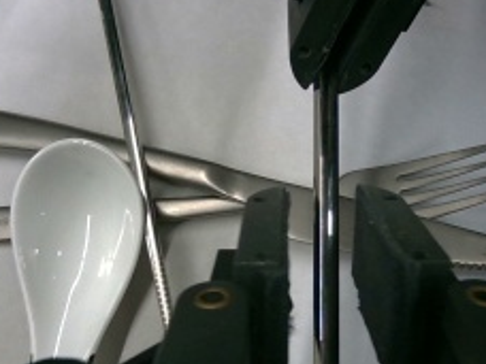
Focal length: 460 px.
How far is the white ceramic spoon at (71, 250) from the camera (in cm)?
15.1
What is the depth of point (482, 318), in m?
0.07
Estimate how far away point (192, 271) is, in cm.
16.2
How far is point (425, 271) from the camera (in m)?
0.07
